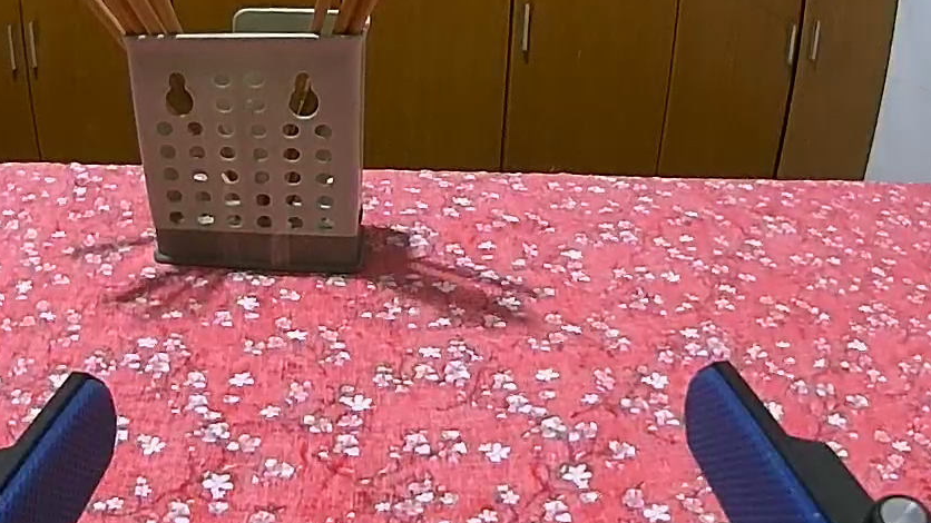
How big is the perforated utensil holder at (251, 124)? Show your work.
True size ≈ 15.6 cm
Edge pixels: (246, 11), (246, 267)
Apparent size = 267 - 11 = 256 px
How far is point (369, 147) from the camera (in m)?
1.610
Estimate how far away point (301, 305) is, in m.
0.374
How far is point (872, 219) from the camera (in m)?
0.491
